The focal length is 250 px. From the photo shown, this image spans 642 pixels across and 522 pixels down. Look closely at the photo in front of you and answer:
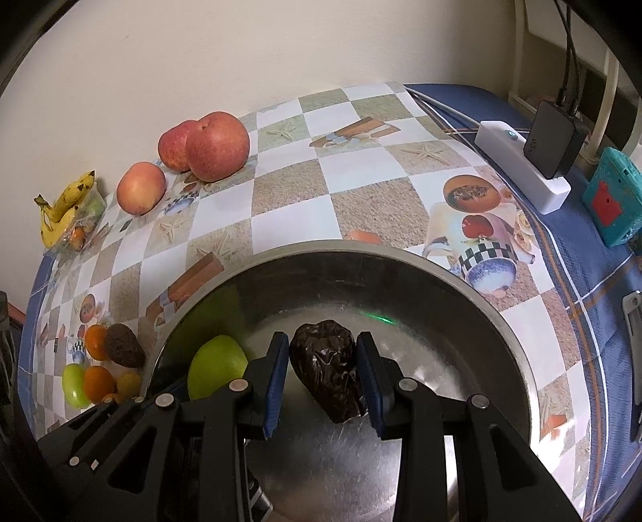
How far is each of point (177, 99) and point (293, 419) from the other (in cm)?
44.3

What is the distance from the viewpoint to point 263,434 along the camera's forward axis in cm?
6.5

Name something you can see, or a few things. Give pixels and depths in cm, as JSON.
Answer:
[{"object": "steel bowl", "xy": [448, 294], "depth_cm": 11.6}]

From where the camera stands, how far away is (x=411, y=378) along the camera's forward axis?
8.0 centimetres

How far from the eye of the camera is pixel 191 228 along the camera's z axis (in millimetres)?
212

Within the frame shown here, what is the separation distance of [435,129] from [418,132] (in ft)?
0.082

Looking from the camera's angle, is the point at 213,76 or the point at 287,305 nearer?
the point at 287,305

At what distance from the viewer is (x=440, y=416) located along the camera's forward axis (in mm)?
60

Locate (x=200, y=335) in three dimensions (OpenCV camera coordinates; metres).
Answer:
(-0.078, 0.039, 0.145)

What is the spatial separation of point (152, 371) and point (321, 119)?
0.317 meters

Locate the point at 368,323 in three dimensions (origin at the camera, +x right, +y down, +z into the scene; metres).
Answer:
(0.029, 0.028, 0.143)

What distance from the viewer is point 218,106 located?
300 millimetres

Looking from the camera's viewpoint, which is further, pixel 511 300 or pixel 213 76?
pixel 213 76

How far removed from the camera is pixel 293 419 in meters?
0.128

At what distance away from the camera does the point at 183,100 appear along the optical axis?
27.2cm

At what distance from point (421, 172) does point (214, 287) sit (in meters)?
0.180

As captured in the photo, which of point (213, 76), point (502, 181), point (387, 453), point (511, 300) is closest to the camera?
point (387, 453)

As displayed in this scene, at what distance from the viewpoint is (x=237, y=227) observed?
0.640 ft
